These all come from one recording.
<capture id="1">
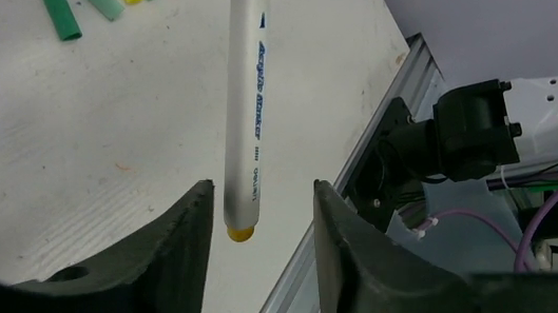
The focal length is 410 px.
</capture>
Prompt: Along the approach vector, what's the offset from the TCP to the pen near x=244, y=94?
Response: 0.012 m.

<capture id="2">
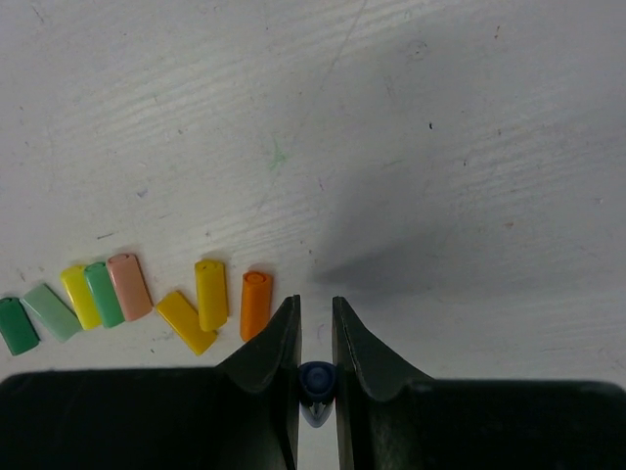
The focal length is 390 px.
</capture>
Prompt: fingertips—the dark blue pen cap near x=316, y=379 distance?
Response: 0.048 m.

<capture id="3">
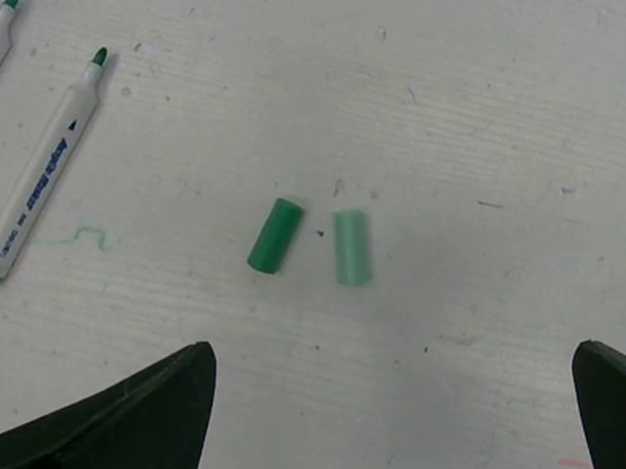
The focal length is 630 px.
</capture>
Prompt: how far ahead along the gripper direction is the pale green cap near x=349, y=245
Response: 0.085 m.

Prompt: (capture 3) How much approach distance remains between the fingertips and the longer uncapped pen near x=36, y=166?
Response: 0.106 m.

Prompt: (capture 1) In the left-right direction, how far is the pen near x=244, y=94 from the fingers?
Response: Left: 0.007 m.

